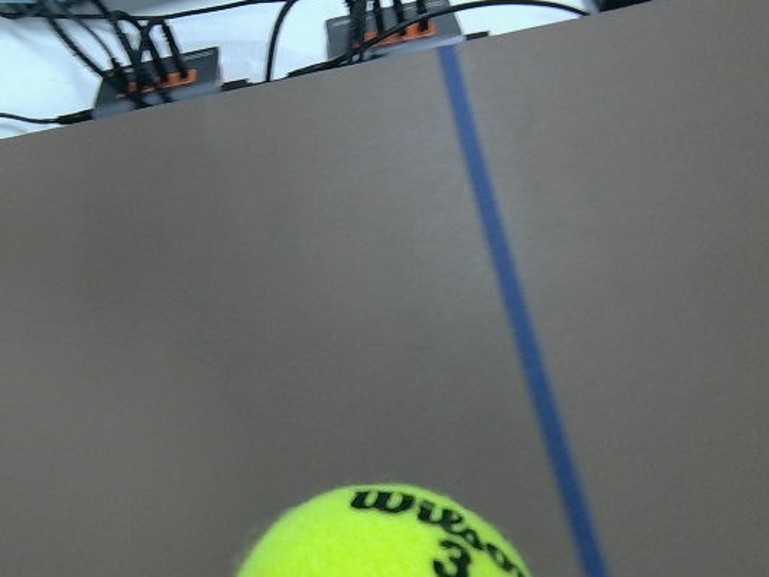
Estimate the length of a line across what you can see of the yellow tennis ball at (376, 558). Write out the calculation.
True size ≈ 5.5 cm
Edge pixels: (246, 558), (521, 558)
Apparent size = 521 − 246 = 275 px
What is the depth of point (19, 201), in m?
0.414
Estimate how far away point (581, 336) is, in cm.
32.8
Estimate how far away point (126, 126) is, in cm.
41.7
